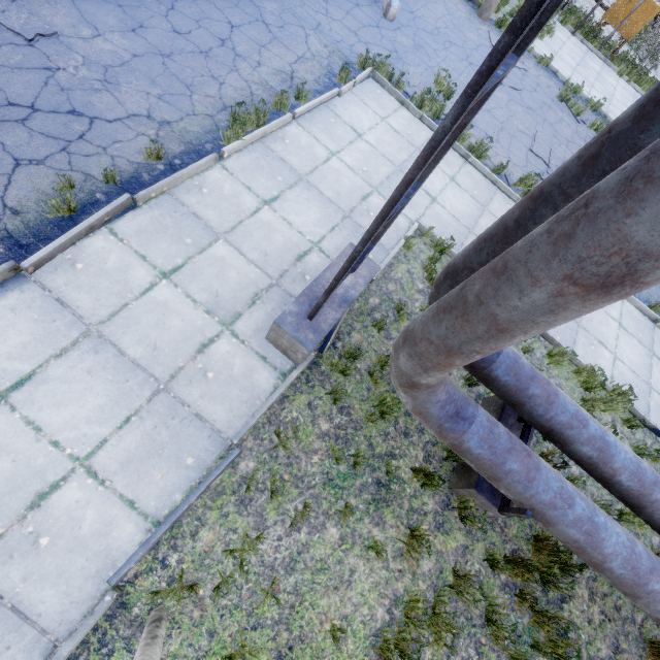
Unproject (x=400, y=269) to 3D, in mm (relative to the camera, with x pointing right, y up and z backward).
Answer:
(1222, 1043, -5707)

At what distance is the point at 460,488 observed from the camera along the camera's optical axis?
421 cm

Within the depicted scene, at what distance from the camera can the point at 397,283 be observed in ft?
18.2

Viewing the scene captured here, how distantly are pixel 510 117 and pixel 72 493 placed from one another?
41.9ft

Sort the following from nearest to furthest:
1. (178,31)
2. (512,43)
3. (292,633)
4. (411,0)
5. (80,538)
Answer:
1. (512,43)
2. (80,538)
3. (292,633)
4. (178,31)
5. (411,0)

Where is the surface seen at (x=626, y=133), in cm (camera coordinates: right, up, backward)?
(183, 121, -204)

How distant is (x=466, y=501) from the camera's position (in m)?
4.37

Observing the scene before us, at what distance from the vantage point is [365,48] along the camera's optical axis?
8219mm

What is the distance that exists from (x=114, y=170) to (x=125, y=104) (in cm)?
134

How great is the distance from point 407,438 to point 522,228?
2.99 metres

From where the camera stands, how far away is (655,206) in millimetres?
1358

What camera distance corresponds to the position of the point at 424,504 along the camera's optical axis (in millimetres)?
4242

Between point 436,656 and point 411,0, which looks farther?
point 411,0

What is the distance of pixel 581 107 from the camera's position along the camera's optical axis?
36.6 ft

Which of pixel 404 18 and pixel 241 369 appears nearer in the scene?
pixel 241 369

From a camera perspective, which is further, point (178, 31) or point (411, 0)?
point (411, 0)

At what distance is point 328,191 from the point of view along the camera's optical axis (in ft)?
19.1

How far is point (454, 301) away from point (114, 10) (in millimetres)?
7768

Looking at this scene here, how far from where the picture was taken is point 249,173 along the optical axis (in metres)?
5.35

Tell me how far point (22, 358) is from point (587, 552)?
623cm

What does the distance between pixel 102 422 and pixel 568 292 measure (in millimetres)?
4120

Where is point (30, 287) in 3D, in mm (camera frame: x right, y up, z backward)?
(-3255, 465, -3586)

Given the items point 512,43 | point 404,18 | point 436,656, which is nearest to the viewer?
point 512,43
